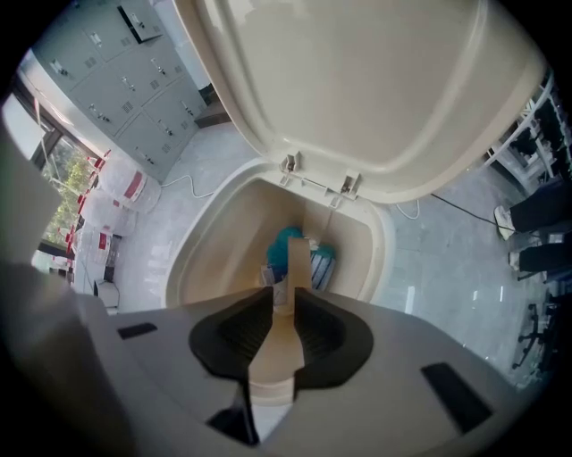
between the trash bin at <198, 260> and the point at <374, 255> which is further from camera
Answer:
the trash bin at <198, 260>
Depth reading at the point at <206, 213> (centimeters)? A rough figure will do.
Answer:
15 centimetres
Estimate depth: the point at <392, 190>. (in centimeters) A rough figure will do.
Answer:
10 centimetres
